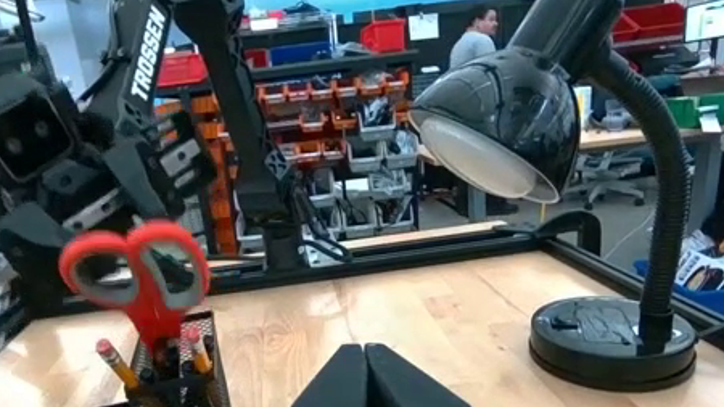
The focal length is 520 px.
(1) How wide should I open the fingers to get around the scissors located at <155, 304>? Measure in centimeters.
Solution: about 6.2 centimetres
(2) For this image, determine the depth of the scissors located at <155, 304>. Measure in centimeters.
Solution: about 28.2 centimetres
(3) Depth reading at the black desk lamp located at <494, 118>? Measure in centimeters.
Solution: about 34.3 centimetres
